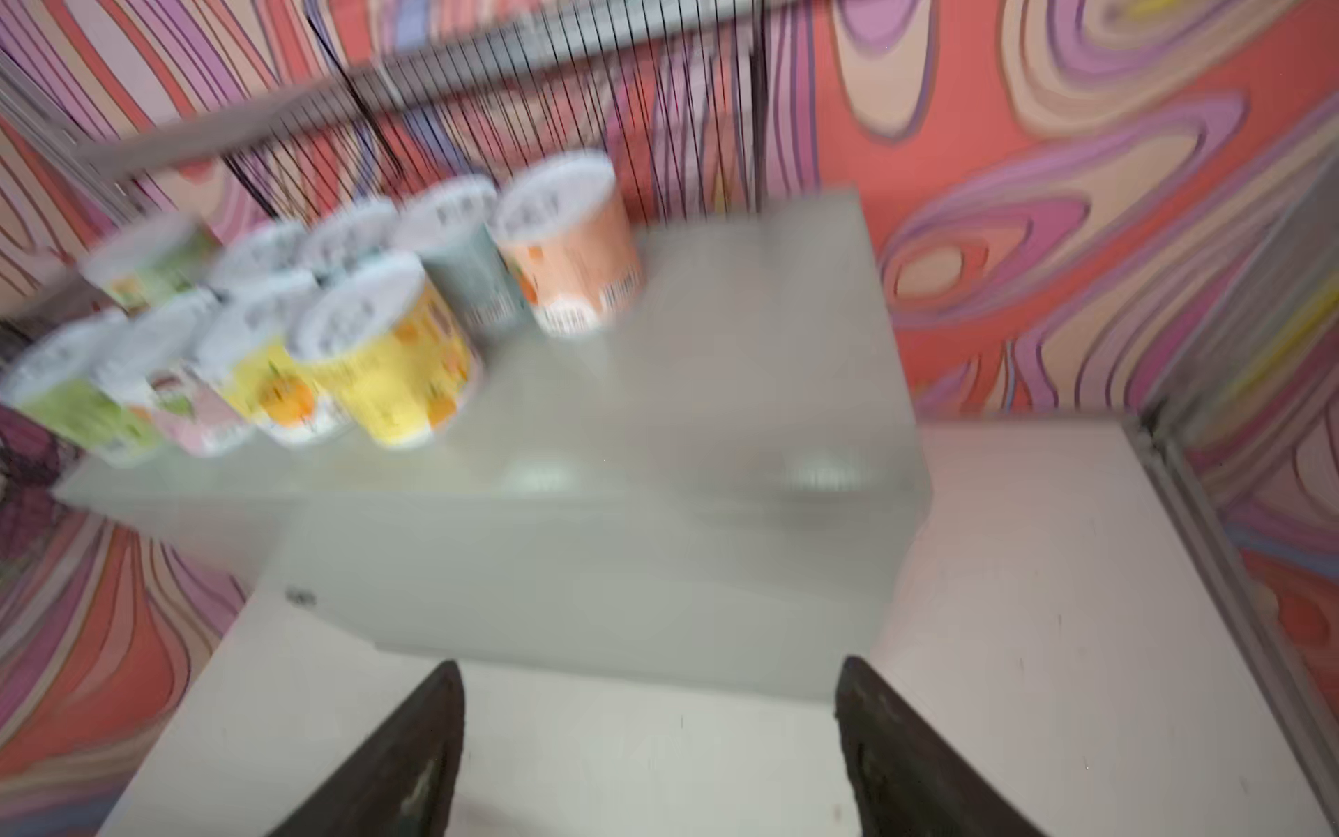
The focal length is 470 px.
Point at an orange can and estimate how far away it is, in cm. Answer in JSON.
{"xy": [560, 228], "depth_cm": 23.2}
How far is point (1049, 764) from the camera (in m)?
0.37
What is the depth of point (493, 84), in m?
0.44
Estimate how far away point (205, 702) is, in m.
0.60
